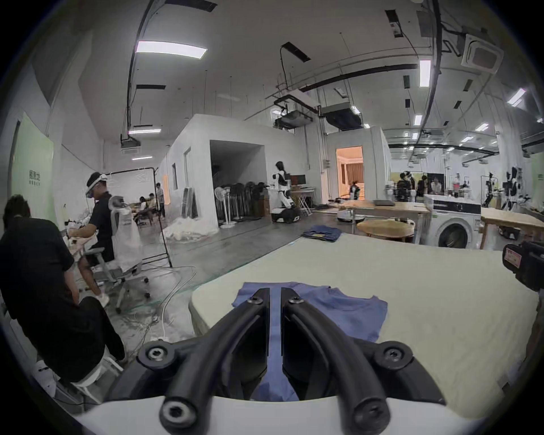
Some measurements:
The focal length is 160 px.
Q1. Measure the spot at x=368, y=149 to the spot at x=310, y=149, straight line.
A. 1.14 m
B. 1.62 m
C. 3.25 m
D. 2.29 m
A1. D

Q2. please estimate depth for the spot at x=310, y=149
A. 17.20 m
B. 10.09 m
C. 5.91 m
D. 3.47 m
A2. C

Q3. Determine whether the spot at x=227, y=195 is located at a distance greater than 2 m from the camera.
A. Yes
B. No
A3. A

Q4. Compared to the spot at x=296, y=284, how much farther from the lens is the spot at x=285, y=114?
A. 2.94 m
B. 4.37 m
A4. B

